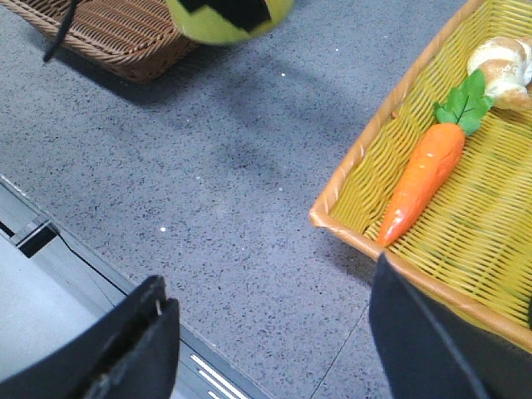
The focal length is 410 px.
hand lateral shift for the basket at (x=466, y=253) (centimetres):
right 16
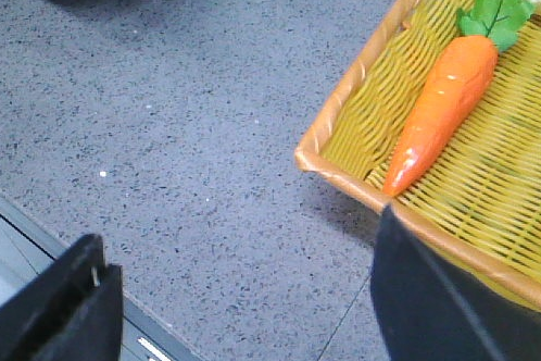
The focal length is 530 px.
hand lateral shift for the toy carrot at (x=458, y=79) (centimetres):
right 15
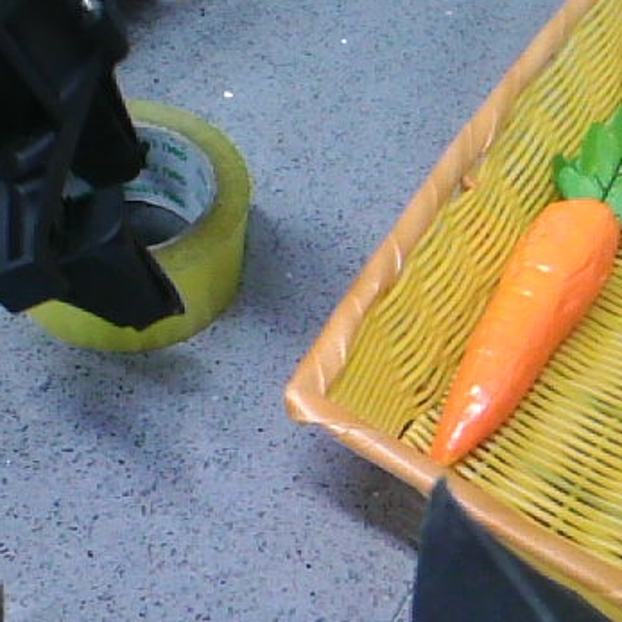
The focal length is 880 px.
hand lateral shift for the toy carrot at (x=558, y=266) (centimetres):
right 15
